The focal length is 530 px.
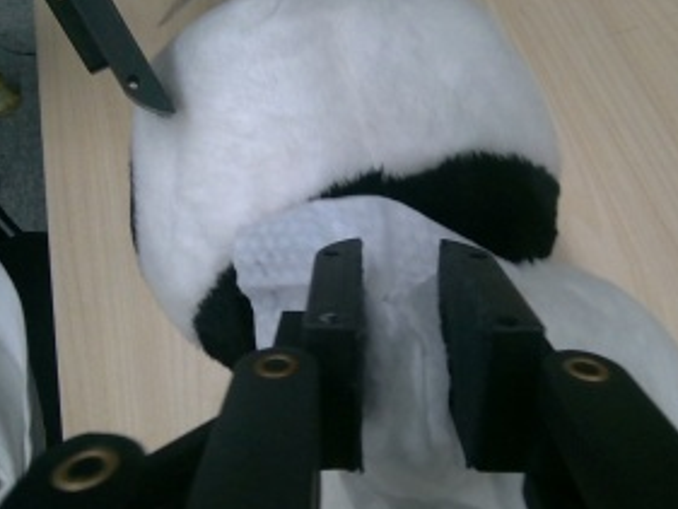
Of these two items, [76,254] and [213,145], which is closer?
[213,145]

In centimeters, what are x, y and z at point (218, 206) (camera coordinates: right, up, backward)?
(-3.1, 1.3, -13.7)

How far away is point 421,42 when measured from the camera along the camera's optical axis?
13.9cm

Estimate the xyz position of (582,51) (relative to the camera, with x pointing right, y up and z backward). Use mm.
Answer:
(135, 112, -285)

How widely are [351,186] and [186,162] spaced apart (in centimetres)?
4.7

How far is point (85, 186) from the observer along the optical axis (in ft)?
0.886

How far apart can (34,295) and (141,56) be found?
264 millimetres

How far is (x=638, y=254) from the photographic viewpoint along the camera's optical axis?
0.239 metres

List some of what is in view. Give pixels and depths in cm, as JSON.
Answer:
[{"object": "white wipe", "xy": [295, 249], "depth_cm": 11.3}, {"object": "panda", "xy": [343, 88], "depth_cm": 13.4}]

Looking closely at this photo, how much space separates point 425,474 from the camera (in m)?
0.089

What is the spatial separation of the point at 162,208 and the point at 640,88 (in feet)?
0.843

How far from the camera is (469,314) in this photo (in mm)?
80

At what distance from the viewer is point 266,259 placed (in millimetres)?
116

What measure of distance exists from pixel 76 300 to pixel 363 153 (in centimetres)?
18.0

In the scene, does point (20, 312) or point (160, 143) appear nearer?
point (160, 143)

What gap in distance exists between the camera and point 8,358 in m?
0.318

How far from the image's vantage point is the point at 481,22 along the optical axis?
149 millimetres

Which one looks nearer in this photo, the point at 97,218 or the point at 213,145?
the point at 213,145
